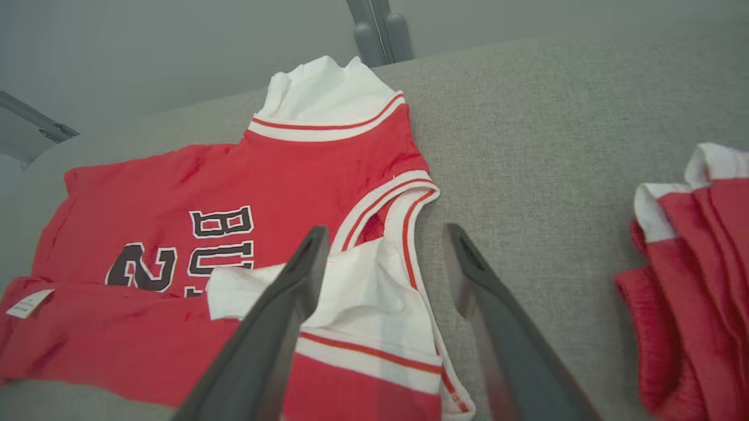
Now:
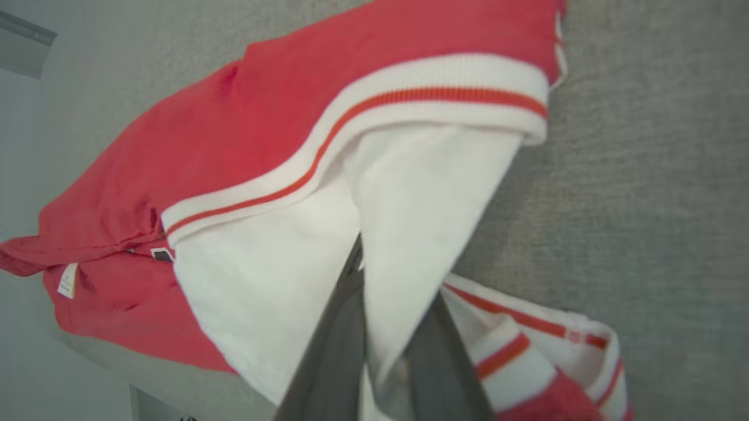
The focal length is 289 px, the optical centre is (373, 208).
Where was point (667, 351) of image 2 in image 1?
out of view
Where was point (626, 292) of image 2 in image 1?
out of view
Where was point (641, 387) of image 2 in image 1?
out of view
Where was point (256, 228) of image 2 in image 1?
out of view
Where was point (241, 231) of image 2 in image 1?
out of view
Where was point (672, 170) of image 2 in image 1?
out of view
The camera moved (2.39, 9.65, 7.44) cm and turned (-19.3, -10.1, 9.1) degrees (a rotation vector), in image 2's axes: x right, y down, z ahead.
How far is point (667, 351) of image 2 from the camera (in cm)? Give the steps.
In image 1: out of view, so can't triangulate
Depth by eye ≈ 7.4 cm
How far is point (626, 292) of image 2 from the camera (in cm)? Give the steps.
In image 1: out of view, so can't triangulate
Depth by eye ≈ 7.8 cm
